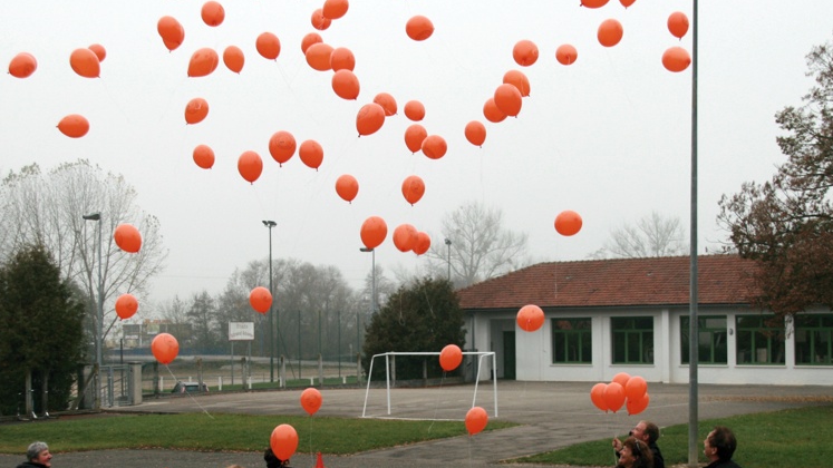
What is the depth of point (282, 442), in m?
9.203
